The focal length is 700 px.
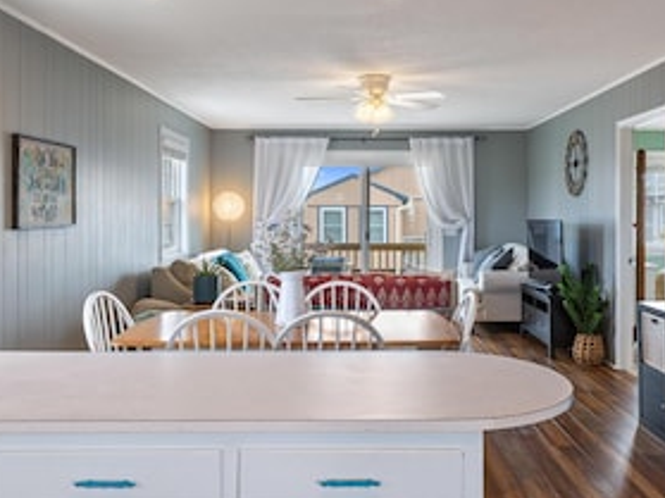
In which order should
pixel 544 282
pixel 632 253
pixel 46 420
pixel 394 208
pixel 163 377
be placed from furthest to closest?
pixel 394 208 > pixel 544 282 > pixel 632 253 > pixel 163 377 > pixel 46 420

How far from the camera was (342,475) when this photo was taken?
1457 millimetres

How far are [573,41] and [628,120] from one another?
1.45 m

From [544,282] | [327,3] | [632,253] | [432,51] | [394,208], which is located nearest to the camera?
[327,3]

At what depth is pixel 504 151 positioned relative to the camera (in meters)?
8.75

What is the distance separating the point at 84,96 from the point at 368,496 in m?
4.02

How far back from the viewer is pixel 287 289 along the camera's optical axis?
3.07 meters

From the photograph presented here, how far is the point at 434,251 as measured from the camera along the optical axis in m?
8.90

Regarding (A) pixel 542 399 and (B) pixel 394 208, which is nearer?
(A) pixel 542 399

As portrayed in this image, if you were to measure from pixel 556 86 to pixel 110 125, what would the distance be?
362cm

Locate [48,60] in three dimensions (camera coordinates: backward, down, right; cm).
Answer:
(-420, -112, -168)

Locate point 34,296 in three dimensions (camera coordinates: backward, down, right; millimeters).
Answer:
(-4062, 262, -1674)

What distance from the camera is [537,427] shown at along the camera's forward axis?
4.25 metres

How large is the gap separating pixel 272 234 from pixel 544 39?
496cm

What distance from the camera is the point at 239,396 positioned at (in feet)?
5.33

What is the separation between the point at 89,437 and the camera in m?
1.47

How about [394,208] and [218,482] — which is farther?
[394,208]

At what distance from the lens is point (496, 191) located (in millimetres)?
8737

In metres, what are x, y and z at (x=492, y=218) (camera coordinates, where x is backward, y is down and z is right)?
(-8.77, -0.40, 2.04)

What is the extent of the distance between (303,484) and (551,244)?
6.25 m

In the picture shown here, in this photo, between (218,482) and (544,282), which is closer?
(218,482)

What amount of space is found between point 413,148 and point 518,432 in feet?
16.7

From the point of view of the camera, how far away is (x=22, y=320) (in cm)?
393
